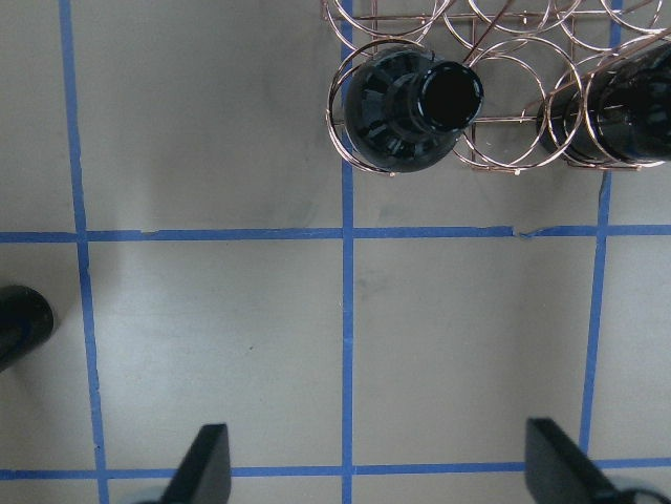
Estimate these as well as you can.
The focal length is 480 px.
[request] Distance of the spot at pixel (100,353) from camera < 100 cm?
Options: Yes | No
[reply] Yes
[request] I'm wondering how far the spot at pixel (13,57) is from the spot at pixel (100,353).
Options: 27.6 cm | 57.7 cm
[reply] 27.6 cm
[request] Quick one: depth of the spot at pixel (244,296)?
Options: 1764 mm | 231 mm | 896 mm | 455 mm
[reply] 455 mm
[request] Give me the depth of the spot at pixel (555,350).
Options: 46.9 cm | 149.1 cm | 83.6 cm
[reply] 46.9 cm
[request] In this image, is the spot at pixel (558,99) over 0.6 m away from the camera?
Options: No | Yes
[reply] No
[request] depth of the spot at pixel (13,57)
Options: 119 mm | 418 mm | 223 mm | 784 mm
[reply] 418 mm
